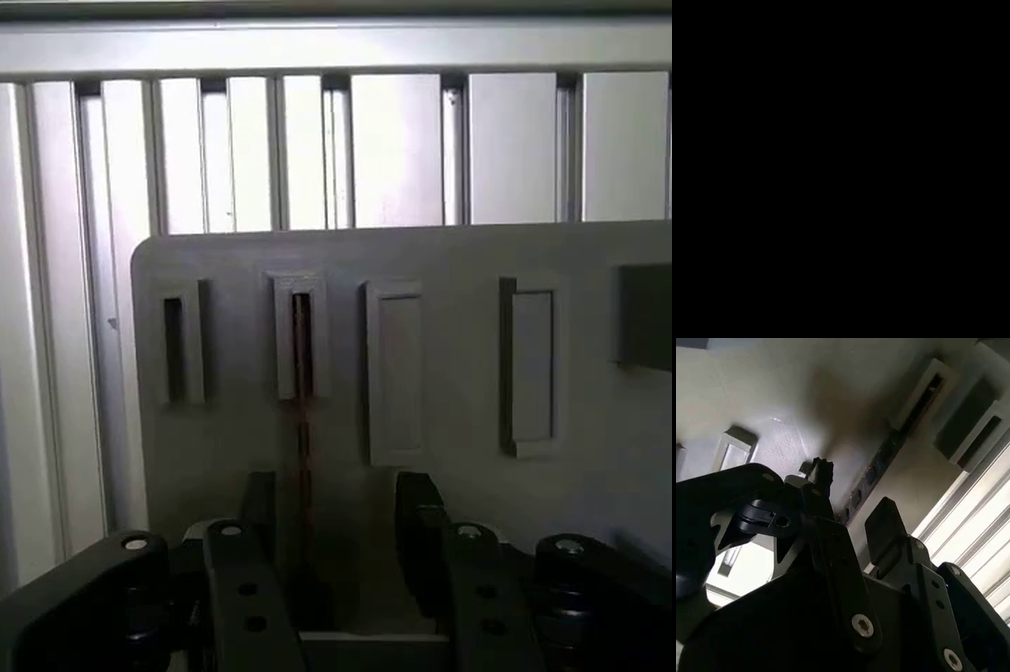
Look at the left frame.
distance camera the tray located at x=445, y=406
7.3 in.
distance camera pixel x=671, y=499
7.9 in.
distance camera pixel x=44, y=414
7.0 in.
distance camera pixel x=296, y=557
7.2 in.
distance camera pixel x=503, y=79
7.4 in.
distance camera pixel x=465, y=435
7.4 in.
